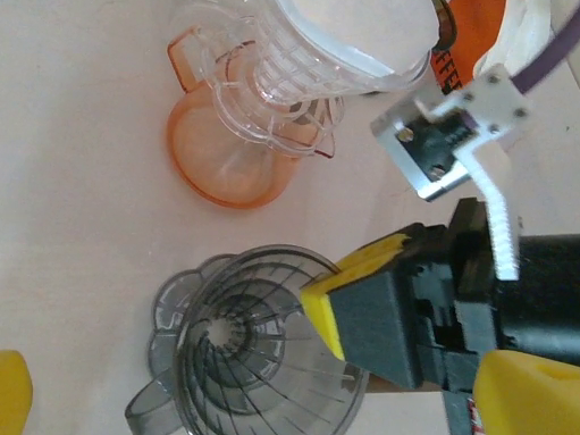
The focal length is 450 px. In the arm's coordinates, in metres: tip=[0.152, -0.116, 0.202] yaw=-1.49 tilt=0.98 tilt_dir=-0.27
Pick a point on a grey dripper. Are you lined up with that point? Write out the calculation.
Grey dripper: pixel (245, 390)
Going straight down, the gripper lands at: (98, 402)
Offset right in the picture ≈ 0.070 m
Offset up in the picture ≈ 0.006 m
Picture right, in the arm's axes = (cos(yaw), sin(yaw)) = (cos(-1.49), sin(-1.49)) = (0.081, -0.997)
Picture up, in the arm's axes = (-sin(yaw), cos(yaw)) = (0.997, 0.081)
Move = offset right * picture right + offset up * picture up = 0.070 * (0.081, -0.997) + 0.006 * (0.997, 0.081) = (0.012, -0.069) m
Target = tip + move = (0.152, -0.116) + (0.012, -0.069) = (0.164, -0.185) m
Length of the move = sqrt(0.012^2 + (-0.069)^2) = 0.070 m
Lined up (within 0.02 m)? 0.070 >= 0.02, so no
